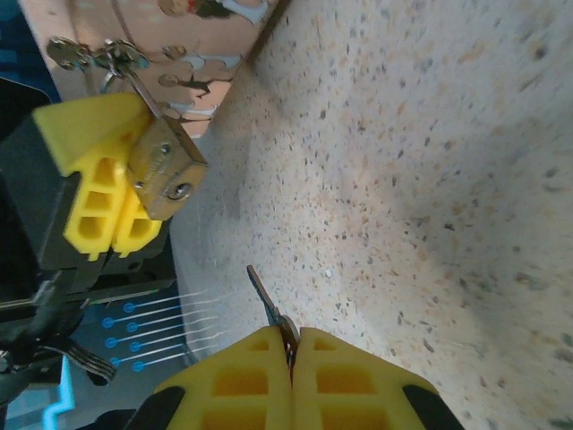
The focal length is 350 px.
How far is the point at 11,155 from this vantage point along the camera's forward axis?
0.14 metres

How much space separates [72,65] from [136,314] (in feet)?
1.98

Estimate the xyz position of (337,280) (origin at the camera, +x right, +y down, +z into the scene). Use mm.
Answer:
(19, 25, 139)

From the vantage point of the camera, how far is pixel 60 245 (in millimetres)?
127

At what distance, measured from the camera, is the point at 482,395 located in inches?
3.33

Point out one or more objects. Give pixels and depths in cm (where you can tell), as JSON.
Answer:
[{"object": "small brass padlock", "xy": [166, 170], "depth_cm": 12.6}, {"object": "dark key", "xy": [266, 300]}]

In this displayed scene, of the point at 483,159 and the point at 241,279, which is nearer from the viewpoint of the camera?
the point at 483,159

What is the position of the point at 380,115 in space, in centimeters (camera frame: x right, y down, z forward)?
(2.8, -3.1, 10.5)

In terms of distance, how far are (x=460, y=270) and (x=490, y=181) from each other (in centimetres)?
2.3

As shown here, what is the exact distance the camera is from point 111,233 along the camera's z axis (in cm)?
14.1

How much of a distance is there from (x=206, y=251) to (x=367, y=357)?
0.30m

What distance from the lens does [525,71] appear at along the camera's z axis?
0.07 metres

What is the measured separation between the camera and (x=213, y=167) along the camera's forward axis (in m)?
0.29

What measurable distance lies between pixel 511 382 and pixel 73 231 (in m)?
0.14

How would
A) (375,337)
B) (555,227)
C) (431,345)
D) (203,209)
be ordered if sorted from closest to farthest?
(555,227) < (431,345) < (375,337) < (203,209)

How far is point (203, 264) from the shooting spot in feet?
1.25

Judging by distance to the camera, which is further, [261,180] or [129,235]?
[261,180]

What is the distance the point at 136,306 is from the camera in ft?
2.17
